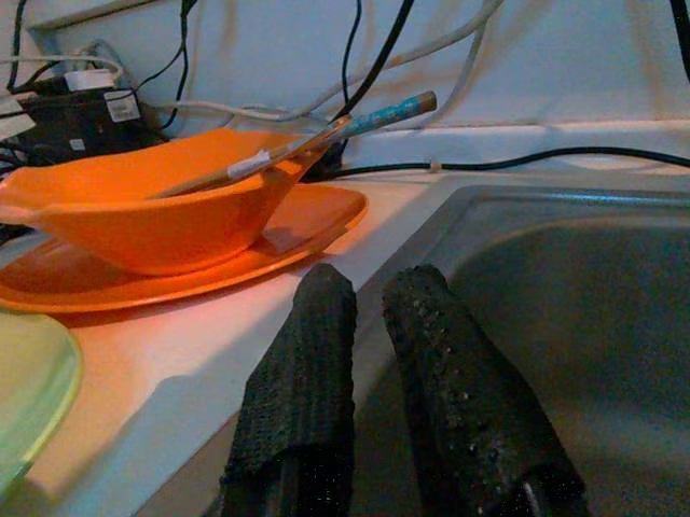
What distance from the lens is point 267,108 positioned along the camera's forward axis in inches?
19.22

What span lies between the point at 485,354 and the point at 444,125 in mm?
368

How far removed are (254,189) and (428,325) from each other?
0.525ft

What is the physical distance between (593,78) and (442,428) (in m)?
0.358

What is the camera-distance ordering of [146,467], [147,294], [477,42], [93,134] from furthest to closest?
[93,134] > [477,42] > [147,294] > [146,467]

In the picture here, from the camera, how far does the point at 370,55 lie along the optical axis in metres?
0.399

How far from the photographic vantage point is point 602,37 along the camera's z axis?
1.028 ft

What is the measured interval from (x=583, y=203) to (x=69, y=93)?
567 millimetres

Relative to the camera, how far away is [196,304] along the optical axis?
0.229 m

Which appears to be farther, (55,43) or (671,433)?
(55,43)

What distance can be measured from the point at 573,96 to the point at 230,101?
37.1 cm

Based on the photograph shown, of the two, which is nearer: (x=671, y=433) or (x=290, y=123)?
(x=671, y=433)

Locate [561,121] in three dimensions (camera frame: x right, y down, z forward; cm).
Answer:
(17.9, -11.0, 35.4)

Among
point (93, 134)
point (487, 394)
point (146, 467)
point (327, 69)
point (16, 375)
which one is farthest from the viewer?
point (93, 134)

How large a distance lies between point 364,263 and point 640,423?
236 mm

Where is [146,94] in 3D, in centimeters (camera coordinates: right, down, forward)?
(-27.1, -22.0, 59.1)

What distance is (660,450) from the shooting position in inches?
11.81

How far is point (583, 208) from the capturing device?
0.288m

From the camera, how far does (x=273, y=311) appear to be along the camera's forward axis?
0.704 feet

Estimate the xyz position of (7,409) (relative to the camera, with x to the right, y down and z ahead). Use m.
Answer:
(-0.110, 0.051, 0.141)

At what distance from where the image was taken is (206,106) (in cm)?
51.9

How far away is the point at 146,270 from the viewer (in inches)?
9.41

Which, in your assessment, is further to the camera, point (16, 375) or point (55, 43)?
point (55, 43)
